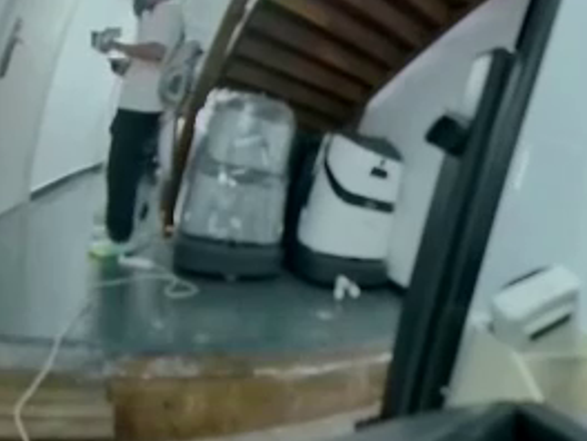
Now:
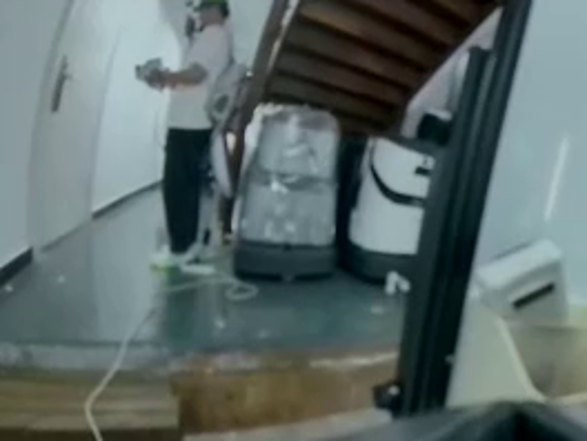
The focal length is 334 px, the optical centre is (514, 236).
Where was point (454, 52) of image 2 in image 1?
[421, 53]
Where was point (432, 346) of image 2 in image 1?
[431, 371]
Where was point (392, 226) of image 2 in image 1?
[343, 227]
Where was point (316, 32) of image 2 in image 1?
[281, 19]
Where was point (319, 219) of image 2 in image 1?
[266, 215]
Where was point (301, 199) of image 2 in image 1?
[249, 193]
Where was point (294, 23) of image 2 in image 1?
[259, 7]
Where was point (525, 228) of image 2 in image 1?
[531, 244]
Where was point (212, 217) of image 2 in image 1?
[152, 206]
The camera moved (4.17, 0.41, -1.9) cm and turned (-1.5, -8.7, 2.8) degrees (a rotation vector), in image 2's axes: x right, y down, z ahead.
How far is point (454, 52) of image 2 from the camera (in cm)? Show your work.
In image 1: (421, 53)
Lens distortion: too large to triangulate
Depth by eye ≈ 253.0 cm
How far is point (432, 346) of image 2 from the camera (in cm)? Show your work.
In image 1: (431, 371)
Lens distortion: too large to triangulate
Depth by eye ≈ 23.3 cm
